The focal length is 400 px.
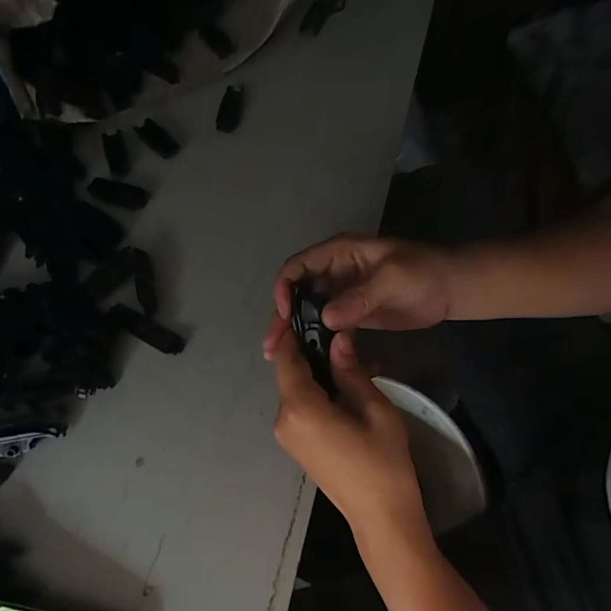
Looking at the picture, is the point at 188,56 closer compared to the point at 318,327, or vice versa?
the point at 318,327

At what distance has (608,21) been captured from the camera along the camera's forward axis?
79.3cm

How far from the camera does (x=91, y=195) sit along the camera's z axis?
0.406 metres

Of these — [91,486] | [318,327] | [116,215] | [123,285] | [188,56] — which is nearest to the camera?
[318,327]

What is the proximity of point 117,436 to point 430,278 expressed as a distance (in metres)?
0.261

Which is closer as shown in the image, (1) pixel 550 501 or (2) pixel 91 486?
(2) pixel 91 486

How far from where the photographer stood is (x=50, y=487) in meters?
0.276

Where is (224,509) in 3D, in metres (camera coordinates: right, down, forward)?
(-0.060, 0.151, 0.279)

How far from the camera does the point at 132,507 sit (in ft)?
0.903

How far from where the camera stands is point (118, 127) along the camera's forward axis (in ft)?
1.507

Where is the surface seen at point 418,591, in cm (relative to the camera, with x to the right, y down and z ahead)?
(5.5, 14.2, 19.5)

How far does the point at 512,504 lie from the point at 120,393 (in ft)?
1.286

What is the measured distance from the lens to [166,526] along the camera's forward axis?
26.9 cm

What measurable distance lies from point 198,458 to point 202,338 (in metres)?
0.100

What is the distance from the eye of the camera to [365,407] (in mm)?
221

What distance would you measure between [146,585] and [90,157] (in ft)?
1.376

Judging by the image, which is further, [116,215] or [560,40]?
[560,40]

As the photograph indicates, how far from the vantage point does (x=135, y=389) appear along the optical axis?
316 millimetres

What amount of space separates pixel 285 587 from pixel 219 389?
0.484 feet

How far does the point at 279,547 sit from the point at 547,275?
0.897 ft

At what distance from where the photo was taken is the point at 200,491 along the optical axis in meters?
0.283

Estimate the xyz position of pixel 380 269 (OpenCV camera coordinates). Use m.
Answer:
(0.044, -0.021, 0.256)

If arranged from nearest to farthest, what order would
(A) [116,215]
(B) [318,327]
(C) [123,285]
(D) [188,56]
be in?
1. (B) [318,327]
2. (C) [123,285]
3. (A) [116,215]
4. (D) [188,56]
